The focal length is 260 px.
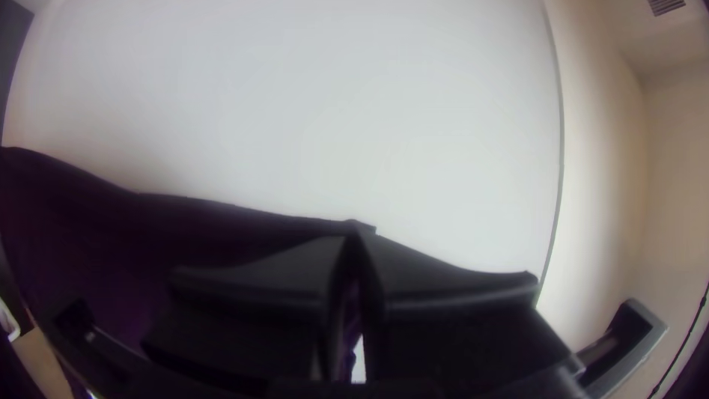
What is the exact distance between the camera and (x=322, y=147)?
13.27 inches

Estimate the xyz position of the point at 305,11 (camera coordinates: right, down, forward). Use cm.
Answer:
(-7.3, -27.3, 29.9)

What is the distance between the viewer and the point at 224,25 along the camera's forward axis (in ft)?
0.905

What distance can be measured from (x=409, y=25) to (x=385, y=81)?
0.117 m

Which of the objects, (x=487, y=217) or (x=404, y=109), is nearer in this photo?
(x=404, y=109)

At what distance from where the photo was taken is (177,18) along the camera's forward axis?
25.3 centimetres

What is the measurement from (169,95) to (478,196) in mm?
517

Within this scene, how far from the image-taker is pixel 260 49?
295mm

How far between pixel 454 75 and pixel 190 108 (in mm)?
413

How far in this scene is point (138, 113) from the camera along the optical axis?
0.269m

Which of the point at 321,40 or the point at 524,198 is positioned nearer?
the point at 321,40

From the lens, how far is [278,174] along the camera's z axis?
329 millimetres

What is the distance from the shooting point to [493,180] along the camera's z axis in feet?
1.352

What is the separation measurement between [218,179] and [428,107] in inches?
12.71

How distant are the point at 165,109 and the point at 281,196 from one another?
0.219 meters

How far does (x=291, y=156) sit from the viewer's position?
0.330 m

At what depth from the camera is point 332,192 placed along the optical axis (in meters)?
0.349

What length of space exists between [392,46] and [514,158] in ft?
1.006

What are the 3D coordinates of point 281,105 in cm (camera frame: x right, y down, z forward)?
(-9.8, -12.3, 31.5)

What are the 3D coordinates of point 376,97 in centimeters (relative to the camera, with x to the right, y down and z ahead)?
(3.1, -14.4, 34.4)

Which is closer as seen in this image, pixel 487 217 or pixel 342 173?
pixel 342 173
